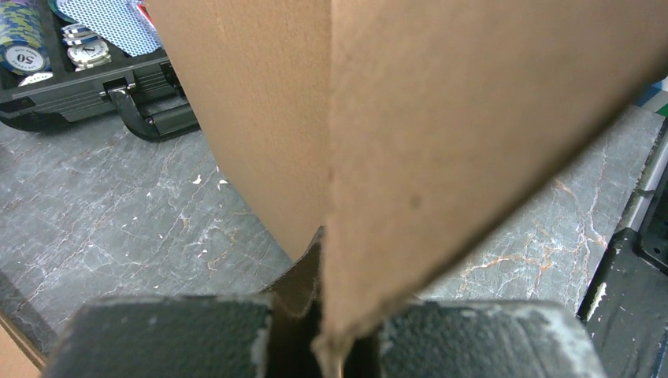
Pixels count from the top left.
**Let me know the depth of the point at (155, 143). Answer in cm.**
35.3

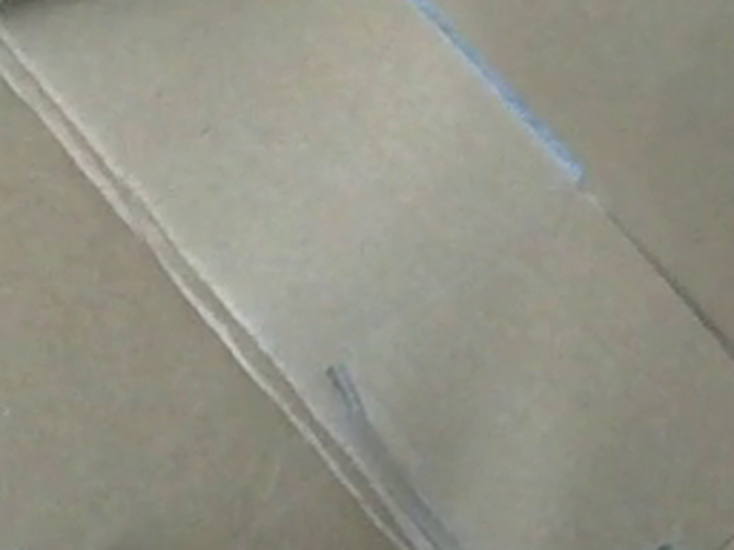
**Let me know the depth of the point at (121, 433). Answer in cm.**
18.7

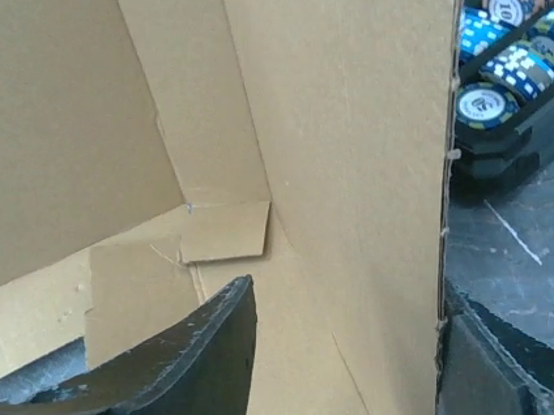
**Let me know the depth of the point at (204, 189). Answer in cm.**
37.6

